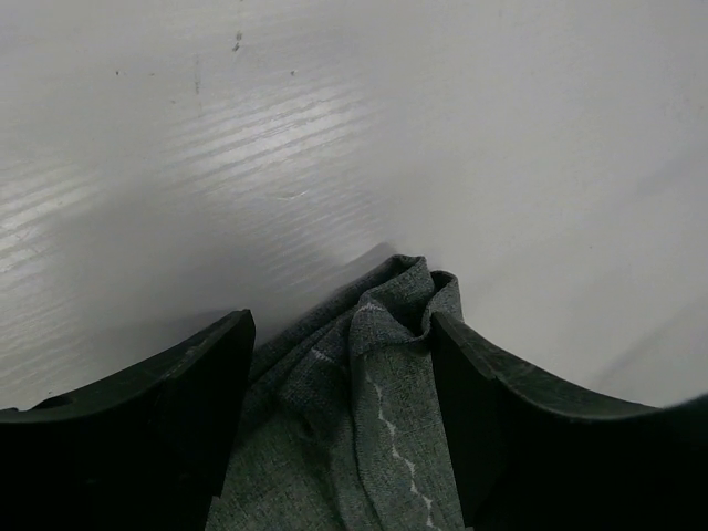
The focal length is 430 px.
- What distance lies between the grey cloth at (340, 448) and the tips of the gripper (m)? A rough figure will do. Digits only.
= 0.05
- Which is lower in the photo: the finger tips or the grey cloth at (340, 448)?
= the grey cloth at (340, 448)
